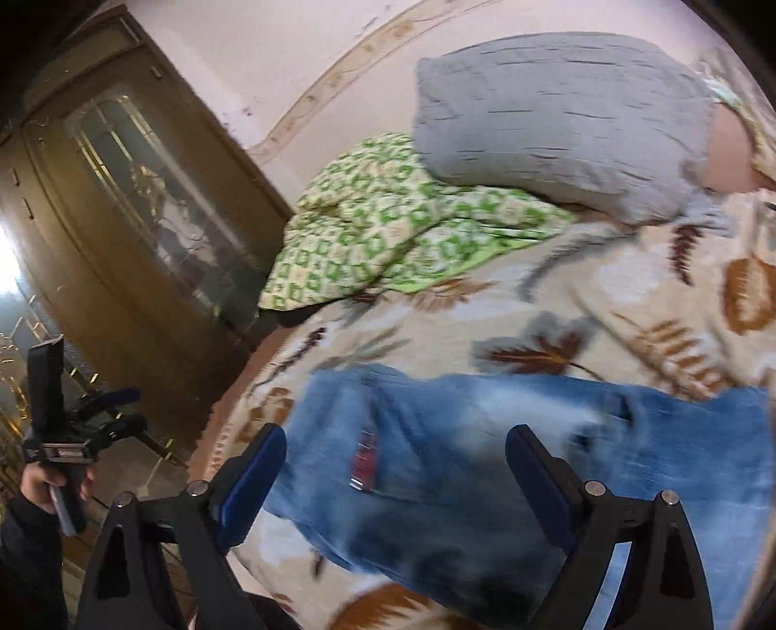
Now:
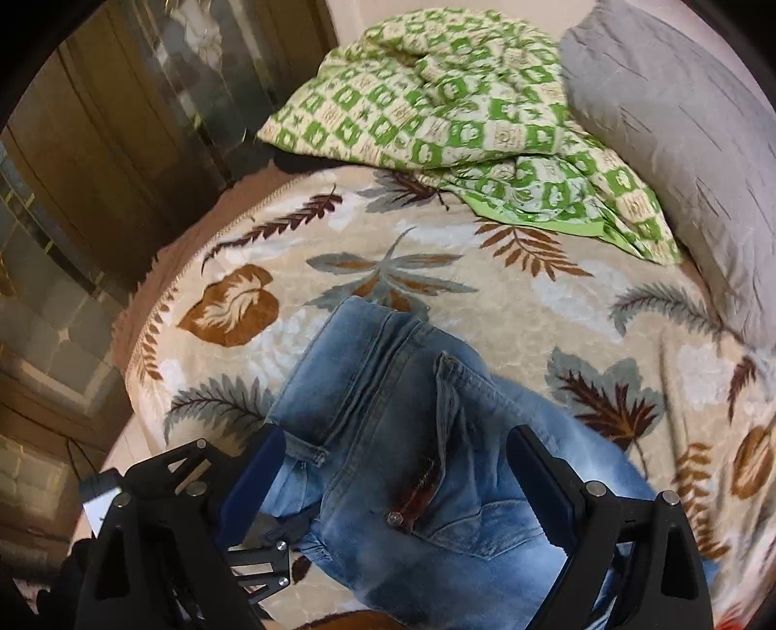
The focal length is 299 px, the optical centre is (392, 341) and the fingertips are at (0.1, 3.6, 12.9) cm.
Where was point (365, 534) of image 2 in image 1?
[336, 499]
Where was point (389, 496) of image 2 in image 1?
[348, 470]
